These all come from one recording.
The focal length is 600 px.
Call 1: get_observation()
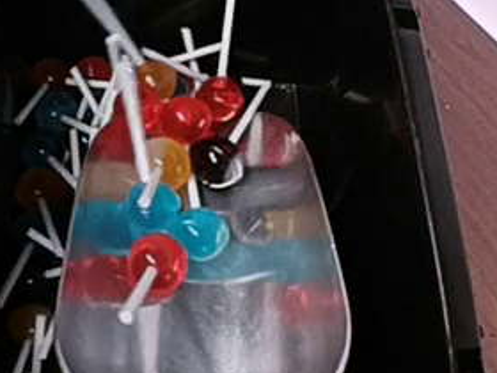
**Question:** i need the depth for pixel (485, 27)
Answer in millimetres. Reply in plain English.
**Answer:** It's roughly 519 mm from the lens.

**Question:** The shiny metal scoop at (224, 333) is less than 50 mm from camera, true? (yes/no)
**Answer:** No.

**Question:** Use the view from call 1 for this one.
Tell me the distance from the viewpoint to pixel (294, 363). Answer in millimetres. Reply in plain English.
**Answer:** Estimated at 115 mm.

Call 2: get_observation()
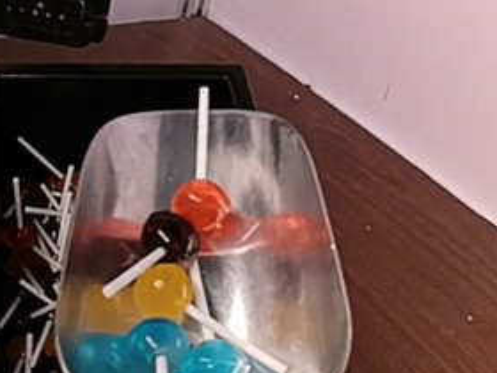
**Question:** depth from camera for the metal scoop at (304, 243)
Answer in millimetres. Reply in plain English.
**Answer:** Depth: 136 mm.

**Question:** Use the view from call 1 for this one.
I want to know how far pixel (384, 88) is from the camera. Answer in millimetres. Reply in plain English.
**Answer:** It's 156 mm away.

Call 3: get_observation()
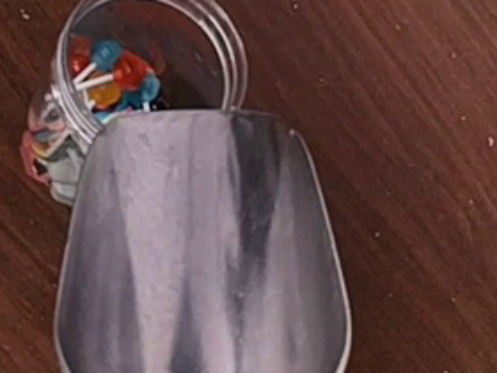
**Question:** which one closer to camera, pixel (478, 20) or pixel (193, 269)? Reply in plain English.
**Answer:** Pixel (193, 269), it seems.

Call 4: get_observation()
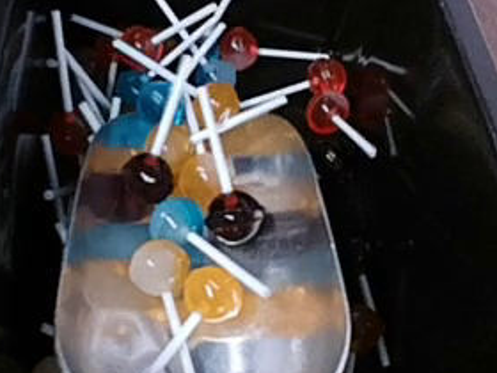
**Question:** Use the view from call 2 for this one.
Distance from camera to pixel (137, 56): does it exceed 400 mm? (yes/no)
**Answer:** Yes.

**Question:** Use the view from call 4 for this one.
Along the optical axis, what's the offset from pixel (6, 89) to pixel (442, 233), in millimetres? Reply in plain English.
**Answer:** It's 23 mm deeper.

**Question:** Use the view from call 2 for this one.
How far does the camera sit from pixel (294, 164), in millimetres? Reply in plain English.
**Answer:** Approximately 151 mm.

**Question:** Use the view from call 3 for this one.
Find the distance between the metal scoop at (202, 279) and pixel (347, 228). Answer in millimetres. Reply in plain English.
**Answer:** Approximately 244 mm.

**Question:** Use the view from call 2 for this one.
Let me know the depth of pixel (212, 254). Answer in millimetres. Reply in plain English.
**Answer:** It's about 142 mm away.

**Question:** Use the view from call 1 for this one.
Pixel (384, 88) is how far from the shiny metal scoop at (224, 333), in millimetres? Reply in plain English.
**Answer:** roughly 77 mm

